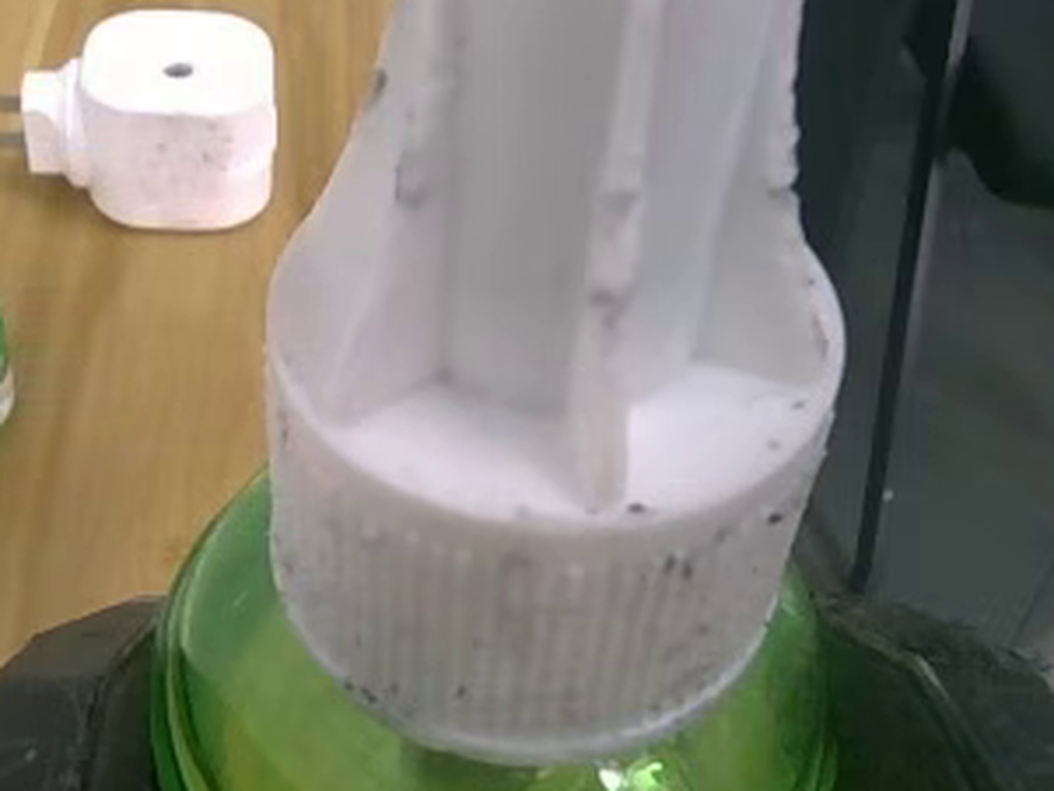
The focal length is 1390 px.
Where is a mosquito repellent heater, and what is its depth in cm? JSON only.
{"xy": [145, 117], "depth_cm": 38.5}
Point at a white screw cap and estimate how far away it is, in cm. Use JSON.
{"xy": [590, 257], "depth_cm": 5.7}
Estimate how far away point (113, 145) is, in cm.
39.5
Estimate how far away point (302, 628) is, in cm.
7.2
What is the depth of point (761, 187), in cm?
5.9
